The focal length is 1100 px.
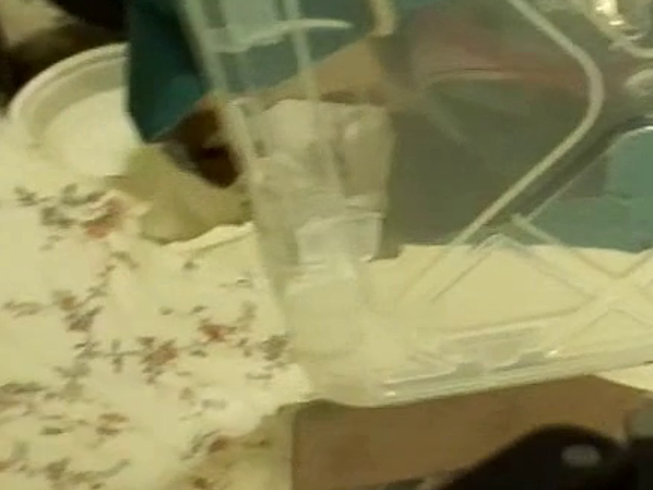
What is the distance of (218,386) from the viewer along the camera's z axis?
1097 millimetres

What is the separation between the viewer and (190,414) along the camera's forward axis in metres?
1.14

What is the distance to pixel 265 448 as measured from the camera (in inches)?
47.01

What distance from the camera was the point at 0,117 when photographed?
0.79m

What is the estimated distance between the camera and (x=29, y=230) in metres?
0.90

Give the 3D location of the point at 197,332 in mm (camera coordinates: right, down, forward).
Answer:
(-110, 78, 1019)

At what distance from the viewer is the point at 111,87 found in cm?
75.2

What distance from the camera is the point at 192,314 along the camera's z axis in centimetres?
99.8

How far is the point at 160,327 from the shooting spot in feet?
3.33

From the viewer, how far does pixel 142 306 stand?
0.99 m
